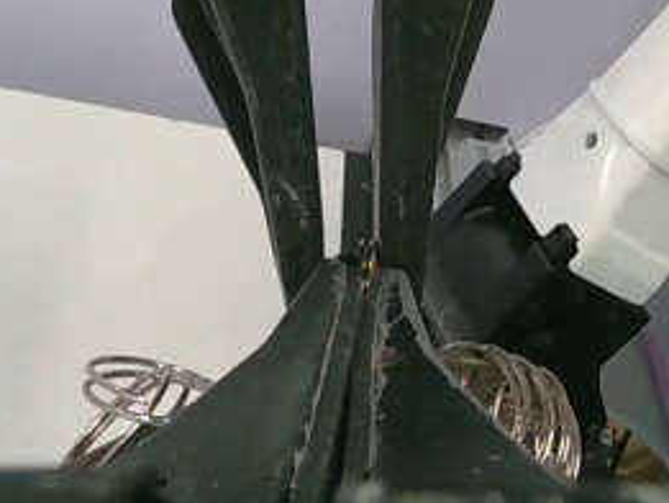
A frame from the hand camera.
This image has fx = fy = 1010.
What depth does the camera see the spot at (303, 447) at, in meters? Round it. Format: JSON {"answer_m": 0.08}
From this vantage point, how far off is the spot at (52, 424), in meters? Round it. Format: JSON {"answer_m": 0.45}
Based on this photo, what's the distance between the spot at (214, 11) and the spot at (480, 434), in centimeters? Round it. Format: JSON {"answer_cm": 8}
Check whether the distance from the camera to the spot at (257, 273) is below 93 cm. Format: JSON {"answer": true}
